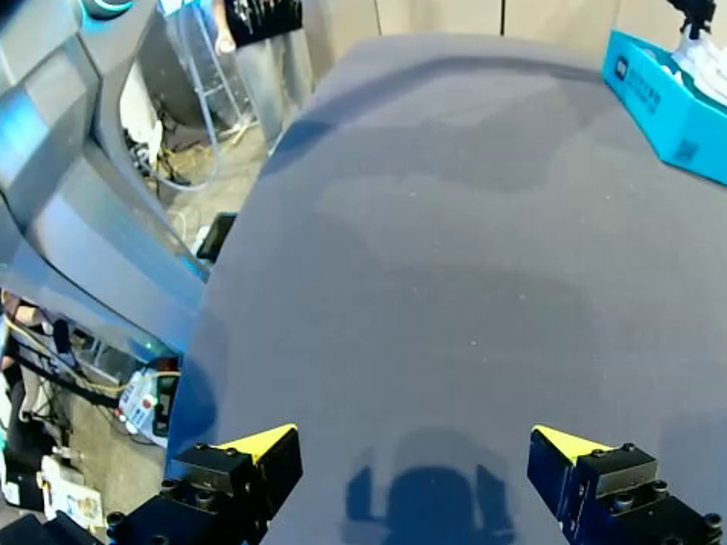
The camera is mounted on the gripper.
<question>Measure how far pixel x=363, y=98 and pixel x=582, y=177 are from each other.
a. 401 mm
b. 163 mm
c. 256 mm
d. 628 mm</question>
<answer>a.</answer>
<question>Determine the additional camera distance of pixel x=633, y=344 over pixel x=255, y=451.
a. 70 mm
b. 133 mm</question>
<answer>b.</answer>
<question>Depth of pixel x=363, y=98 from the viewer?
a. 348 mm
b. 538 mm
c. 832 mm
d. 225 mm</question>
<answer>b.</answer>
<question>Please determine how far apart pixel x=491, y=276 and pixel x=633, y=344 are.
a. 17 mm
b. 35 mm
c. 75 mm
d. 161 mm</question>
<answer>d.</answer>
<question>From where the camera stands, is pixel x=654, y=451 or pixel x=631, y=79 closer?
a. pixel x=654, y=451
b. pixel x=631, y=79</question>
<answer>a.</answer>
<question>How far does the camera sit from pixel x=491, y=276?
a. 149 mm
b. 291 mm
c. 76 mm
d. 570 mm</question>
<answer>b.</answer>
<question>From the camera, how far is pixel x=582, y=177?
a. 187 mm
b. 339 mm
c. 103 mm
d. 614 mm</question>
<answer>b.</answer>
